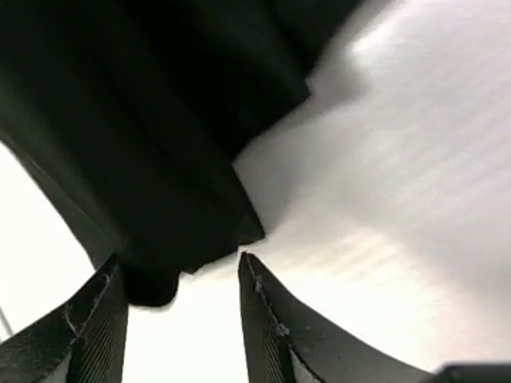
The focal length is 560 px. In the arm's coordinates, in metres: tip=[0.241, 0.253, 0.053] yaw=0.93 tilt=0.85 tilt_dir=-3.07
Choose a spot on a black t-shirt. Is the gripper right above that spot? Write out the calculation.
Black t-shirt: at (93, 19)
Going straight down, the gripper lands at: (250, 233)
Offset right in the picture ≈ -0.036 m
Offset up in the picture ≈ 0.065 m
Picture right, in the arm's axes = (cos(yaw), sin(yaw)) = (cos(0.93), sin(0.93)) = (0.598, 0.802)
Picture up, in the arm's axes = (-sin(yaw), cos(yaw)) = (-0.802, 0.598)
Move = offset right · picture right + offset up · picture up = -0.036 · (0.598, 0.802) + 0.065 · (-0.802, 0.598) = (-0.074, 0.010) m
Target = tip + move = (0.241, 0.253) + (-0.074, 0.010) = (0.167, 0.263) m
Length of the move = √((-0.074)² + 0.010²) = 0.075 m
Lined up (within 0.02 m)? 0.075 ≥ 0.02, so no
